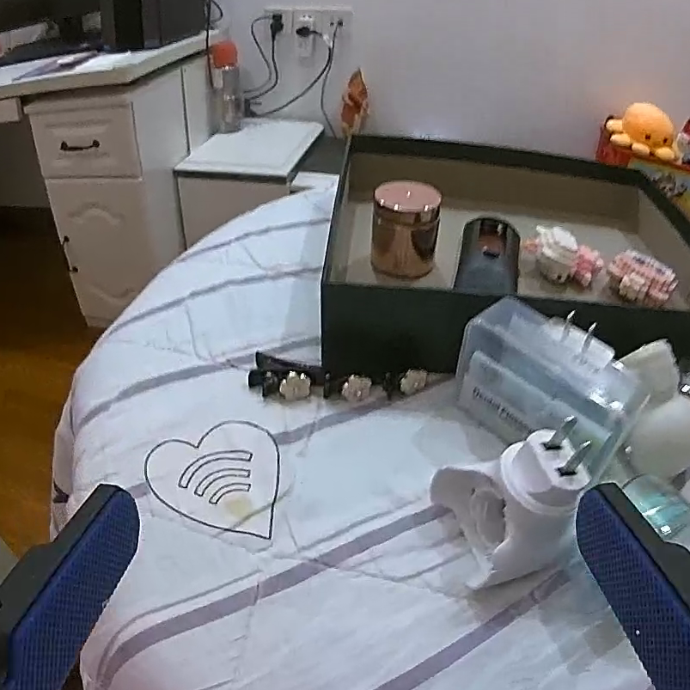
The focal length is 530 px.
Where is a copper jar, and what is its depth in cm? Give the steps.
Position in the image: (406, 227)
Edges: (372, 228), (437, 232)
Span in the image = √((437 - 372)² + (232 - 228)²) = 65 px
True span ≈ 4.3 cm
Depth = focal length · true span / span in the image = 530 · 4.3 / 65 = 35.1 cm
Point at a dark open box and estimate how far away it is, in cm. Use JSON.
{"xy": [394, 320], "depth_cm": 27.3}
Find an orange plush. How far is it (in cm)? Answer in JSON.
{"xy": [649, 126], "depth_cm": 111.3}
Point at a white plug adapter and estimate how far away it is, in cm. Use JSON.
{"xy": [541, 487], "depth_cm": 17.9}
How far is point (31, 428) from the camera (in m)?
1.113
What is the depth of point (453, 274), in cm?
36.9
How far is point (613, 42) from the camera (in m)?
1.168
